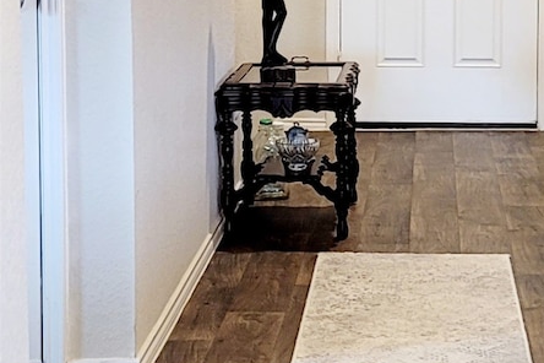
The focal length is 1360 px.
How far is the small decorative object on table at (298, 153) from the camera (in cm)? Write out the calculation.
Edge pixels: (297, 124), (297, 175)
Actual size ≈ 17.2 cm
Apparent size = 175 − 124 = 51 px
Distance = focal length × actual size ÷ apparent size = 1360 × 17.2 ÷ 51 = 458.7 cm
